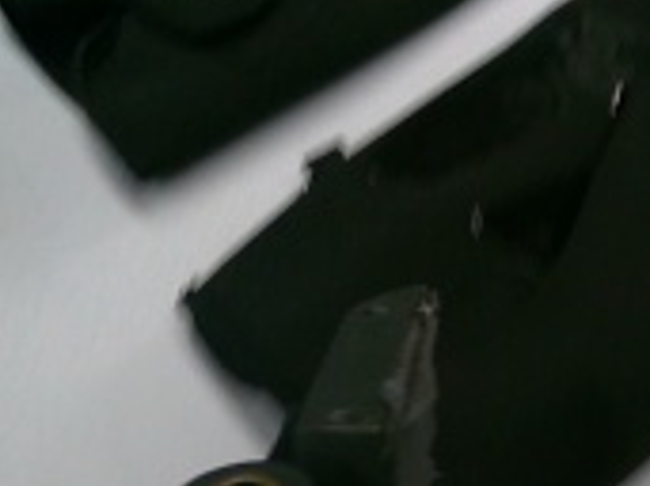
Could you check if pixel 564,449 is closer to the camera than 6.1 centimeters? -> No
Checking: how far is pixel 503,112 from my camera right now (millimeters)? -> About 195 millimeters
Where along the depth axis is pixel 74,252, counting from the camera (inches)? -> About 7.9 inches
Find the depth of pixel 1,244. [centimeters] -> About 20.7 centimeters
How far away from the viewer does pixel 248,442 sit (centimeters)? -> About 16.1 centimeters
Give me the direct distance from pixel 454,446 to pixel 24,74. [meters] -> About 0.163 meters
